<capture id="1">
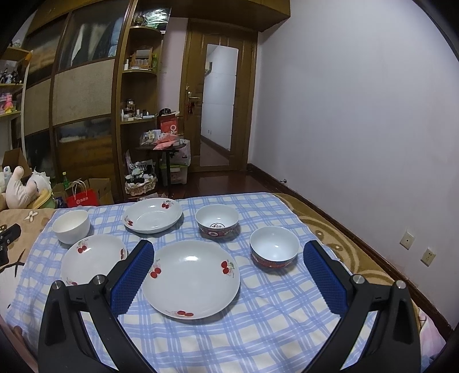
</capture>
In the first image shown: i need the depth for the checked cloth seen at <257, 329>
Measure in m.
About 0.22 m
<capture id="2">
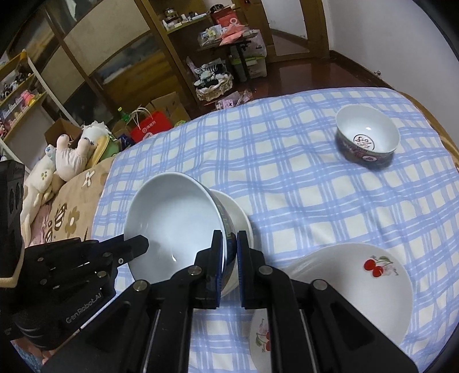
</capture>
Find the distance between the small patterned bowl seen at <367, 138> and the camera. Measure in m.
About 0.23 m
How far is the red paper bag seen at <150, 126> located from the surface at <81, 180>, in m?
About 0.52 m
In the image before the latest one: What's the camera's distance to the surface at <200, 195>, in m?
About 1.66 m
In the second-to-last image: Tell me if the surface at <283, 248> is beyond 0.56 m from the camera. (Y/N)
N
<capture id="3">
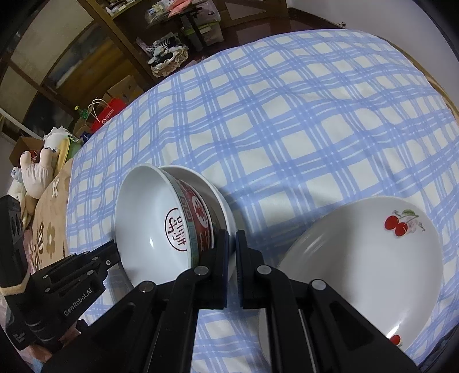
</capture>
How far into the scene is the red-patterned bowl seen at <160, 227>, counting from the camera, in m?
About 0.17 m
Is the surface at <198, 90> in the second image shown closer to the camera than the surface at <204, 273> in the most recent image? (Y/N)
N
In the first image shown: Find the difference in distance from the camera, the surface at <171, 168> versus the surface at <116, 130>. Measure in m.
About 0.51 m
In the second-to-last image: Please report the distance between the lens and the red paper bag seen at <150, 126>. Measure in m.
About 0.90 m
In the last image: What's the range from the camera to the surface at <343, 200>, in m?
About 0.14 m
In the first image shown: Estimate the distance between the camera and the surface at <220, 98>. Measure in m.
About 1.97 m
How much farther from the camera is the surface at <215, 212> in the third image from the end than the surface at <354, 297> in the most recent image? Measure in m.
0.39 m
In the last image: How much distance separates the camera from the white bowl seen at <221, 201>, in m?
About 0.13 m
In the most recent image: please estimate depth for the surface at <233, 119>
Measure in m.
About 0.21 m
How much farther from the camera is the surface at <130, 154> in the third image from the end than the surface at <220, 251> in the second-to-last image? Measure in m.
1.39 m
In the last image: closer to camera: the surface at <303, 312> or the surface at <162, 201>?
The surface at <303, 312>
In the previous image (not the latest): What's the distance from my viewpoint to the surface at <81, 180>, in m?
About 0.53 m
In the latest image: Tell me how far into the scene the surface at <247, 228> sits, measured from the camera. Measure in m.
About 0.17 m
